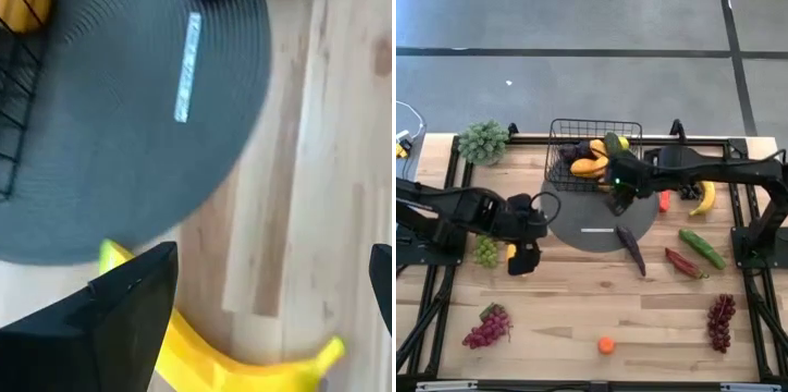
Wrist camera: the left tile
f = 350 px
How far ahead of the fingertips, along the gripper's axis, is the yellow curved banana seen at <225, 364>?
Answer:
About 3.8 in.
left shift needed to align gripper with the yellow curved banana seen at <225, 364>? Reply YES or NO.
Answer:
YES.
